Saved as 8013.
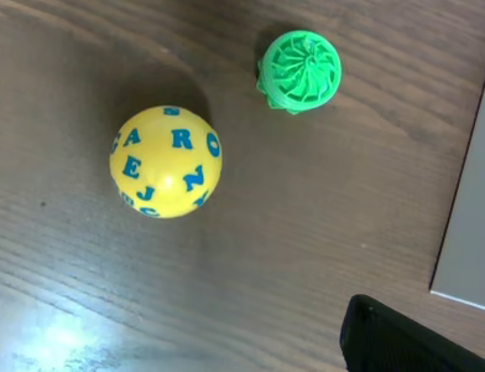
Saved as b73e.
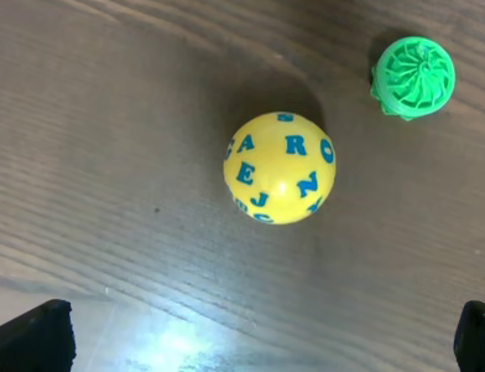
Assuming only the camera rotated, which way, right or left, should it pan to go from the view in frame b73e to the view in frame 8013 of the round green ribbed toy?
right
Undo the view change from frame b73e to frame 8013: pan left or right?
left
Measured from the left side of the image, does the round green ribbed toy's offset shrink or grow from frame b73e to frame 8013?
shrink
